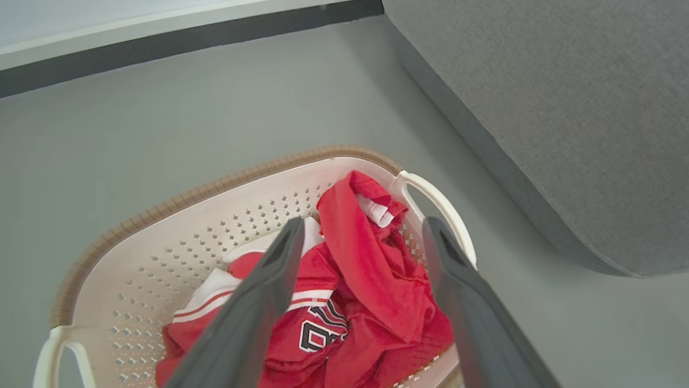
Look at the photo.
Which of the plain garment at (361,246) and the spot at (208,20) is at the front, depth-wise?
=> The plain garment at (361,246).
Of the striped garment at (308,325) and the spot at (137,142), which is a longer way from the camera?
=> The spot at (137,142).
Judging from the image, how far is the plain garment at (361,246) from the striped garment at (308,325)?
=> 0.098 m.
The spot at (443,14) or the spot at (452,152), which one's closer?
=> The spot at (443,14).
Tell me which of the spot at (418,257) and the spot at (135,14) sits nearer to the lens.
=> The spot at (418,257).
Compute the norm of the vector from the spot at (137,142) to the spot at (443,14).
=> 0.443 m.
Report the depth value at the spot at (664,85).
=> 0.218 m.
Estimate the true distance between the spot at (135,14) and the spot at (208,20).
=> 0.100 m.
